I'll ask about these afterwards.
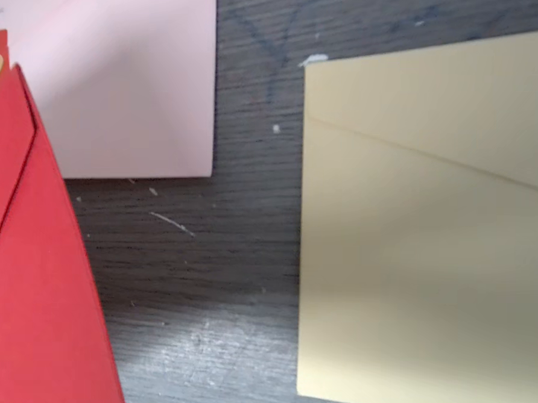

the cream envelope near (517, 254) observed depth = 6 inches.
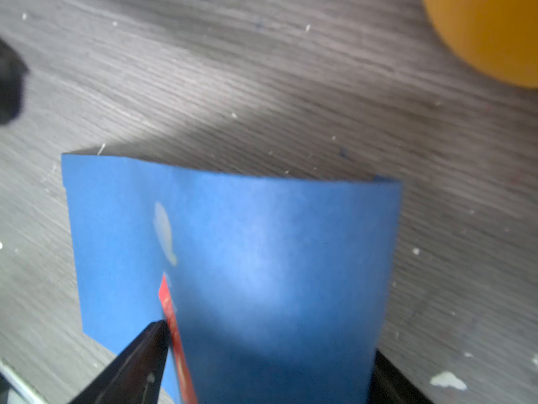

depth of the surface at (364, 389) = 3 inches.
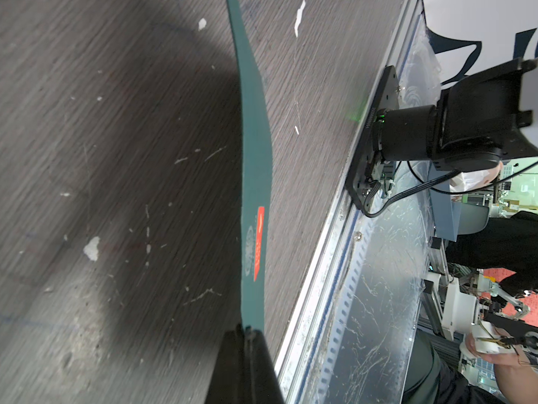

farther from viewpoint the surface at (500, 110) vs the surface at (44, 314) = The surface at (500, 110).
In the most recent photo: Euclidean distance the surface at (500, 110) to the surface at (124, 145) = 12 inches.
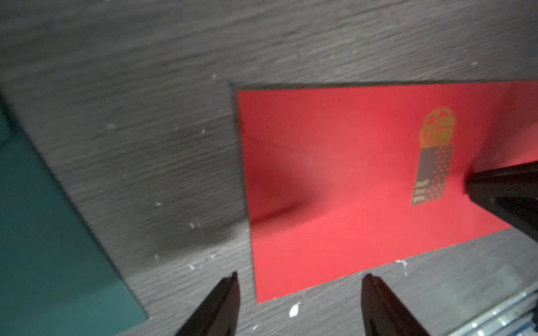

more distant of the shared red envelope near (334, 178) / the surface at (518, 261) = The surface at (518, 261).
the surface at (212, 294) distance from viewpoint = 3 inches.
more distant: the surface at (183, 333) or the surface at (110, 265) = The surface at (110, 265).
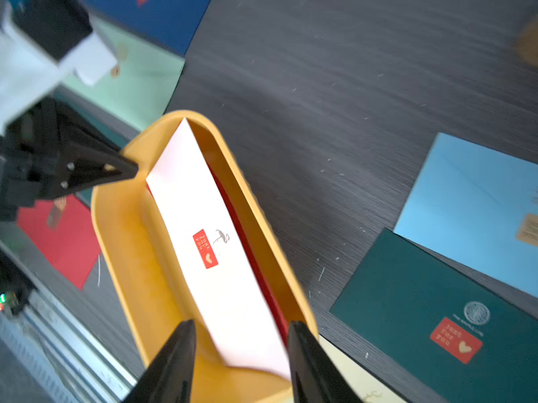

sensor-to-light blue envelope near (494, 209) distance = 10 inches.
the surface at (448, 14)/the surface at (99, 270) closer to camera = The surface at (448, 14).
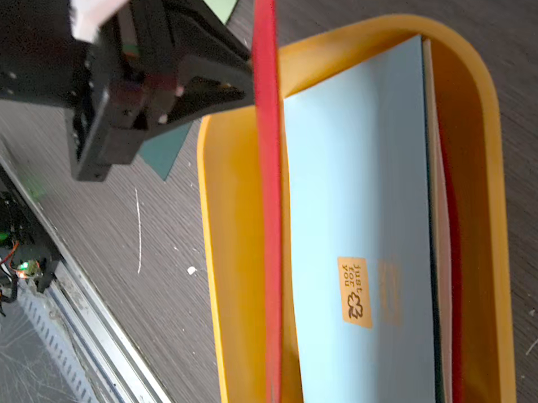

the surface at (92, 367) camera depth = 18 inches.
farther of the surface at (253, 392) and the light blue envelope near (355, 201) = The surface at (253, 392).
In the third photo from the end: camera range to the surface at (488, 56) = 4 inches.
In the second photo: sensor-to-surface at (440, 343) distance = 3 inches.
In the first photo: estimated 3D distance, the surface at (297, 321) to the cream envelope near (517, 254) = 3 inches.
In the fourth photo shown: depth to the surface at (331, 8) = 4 inches.
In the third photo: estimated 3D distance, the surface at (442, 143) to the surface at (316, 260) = 7 inches.
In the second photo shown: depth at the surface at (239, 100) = 4 inches.
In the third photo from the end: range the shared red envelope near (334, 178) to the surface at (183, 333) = 3 inches.
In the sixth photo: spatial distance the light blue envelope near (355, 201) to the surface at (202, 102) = 4 inches.
